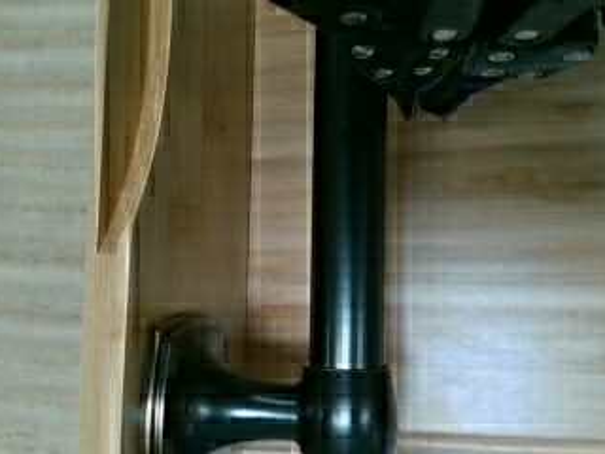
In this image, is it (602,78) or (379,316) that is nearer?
(379,316)

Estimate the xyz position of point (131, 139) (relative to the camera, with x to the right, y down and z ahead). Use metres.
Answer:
(-0.046, -0.024, 0.157)

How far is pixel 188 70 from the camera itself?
0.183m

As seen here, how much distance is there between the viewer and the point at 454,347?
0.700 ft

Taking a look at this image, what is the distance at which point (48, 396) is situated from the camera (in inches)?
9.74

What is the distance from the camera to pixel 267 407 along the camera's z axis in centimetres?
15.9

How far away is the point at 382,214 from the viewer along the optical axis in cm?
16.8

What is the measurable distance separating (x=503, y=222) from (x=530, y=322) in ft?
0.121

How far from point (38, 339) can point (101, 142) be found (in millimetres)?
136

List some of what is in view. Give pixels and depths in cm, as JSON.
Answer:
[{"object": "black bar handle", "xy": [350, 235], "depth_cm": 16.2}]

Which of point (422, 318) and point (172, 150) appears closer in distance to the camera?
point (172, 150)

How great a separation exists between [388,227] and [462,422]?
0.247ft

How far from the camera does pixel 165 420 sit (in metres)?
0.153

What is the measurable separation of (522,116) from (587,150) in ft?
0.083

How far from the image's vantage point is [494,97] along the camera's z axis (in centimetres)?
21.8

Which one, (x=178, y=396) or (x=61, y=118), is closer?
(x=178, y=396)

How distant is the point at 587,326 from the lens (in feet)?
0.666

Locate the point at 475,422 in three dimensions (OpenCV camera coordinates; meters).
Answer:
(0.062, 0.070, 0.210)
